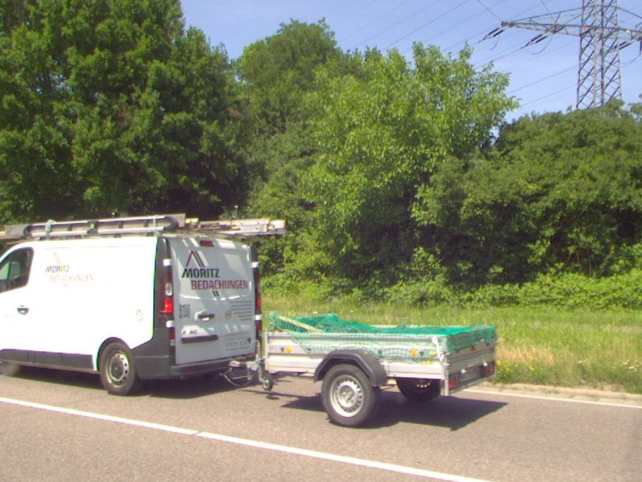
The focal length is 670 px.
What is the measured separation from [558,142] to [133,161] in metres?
14.2

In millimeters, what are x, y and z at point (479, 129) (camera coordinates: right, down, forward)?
(5008, -3367, 21180)

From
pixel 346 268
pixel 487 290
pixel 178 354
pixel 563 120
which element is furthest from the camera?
pixel 346 268

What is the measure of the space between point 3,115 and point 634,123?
2093 centimetres

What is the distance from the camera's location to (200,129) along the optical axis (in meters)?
26.9

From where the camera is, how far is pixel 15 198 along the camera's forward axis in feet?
89.2

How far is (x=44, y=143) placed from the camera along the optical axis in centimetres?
2537

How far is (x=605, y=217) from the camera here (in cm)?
1833

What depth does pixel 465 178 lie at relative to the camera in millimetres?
18967

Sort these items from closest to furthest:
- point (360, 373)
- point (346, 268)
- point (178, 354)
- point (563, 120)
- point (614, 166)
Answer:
point (360, 373), point (178, 354), point (614, 166), point (563, 120), point (346, 268)

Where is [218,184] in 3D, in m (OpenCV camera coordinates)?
(-4.29, -2.26, 28.54)

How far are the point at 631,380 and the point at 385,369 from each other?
3714 mm

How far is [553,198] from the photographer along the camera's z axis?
17.5m

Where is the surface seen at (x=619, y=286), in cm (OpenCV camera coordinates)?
(749, 111, 1664)

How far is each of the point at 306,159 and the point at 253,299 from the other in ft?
61.6

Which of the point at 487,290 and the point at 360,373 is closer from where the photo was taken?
the point at 360,373

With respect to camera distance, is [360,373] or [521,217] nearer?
[360,373]

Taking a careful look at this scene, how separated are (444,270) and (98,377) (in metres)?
11.5

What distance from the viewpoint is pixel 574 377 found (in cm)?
861

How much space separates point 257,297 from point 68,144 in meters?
18.1

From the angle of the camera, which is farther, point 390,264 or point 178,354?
point 390,264

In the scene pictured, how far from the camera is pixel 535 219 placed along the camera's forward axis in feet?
59.4

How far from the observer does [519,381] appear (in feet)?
29.0
